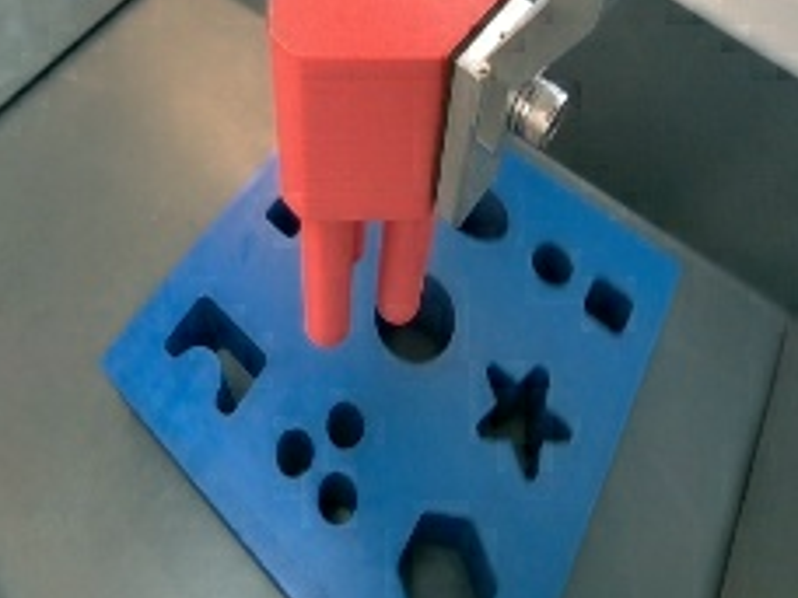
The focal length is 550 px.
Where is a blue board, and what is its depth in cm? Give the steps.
Pixel: (418, 505)
Opposite edges: (149, 304), (605, 474)
Apparent size = √((605 − 149)² + (474 − 304)²) = 487 px
True size ≈ 24.2 cm
Depth = focal length × true size ÷ apparent size = 550 × 24.2 ÷ 487 = 27.3 cm
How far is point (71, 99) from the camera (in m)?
0.446
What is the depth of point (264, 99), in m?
0.441
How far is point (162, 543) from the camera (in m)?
0.294
